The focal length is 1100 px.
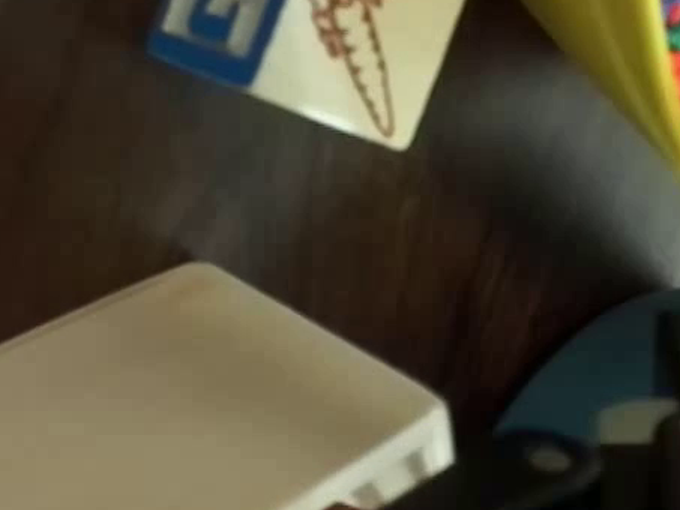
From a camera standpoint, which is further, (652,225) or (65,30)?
(652,225)

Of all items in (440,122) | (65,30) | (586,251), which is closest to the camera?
(65,30)

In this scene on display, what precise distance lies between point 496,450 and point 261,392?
0.139 feet

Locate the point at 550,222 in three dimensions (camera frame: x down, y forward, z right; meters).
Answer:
(-0.007, 0.241, 0.047)

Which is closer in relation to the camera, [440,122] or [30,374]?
[30,374]

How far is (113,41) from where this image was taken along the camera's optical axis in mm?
168

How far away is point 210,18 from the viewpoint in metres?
0.159

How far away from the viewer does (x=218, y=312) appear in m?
0.172

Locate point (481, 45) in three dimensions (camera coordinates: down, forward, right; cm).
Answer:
(-4.1, 21.2, 2.7)

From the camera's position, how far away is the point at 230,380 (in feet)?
0.510

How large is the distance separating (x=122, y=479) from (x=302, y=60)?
0.194 feet

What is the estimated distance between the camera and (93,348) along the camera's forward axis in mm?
169

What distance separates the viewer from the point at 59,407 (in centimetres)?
15.7

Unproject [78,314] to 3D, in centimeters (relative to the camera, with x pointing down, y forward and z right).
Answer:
(0.9, 17.8, -3.9)

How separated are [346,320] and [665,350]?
0.078 meters

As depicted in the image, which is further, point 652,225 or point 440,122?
point 652,225

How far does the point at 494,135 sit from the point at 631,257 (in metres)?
0.063

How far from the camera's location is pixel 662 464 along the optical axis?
117 millimetres

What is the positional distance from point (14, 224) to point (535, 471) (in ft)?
0.293

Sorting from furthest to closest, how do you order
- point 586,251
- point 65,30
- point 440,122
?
point 586,251
point 440,122
point 65,30

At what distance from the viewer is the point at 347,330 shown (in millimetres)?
215

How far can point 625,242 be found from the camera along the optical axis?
10.26 inches
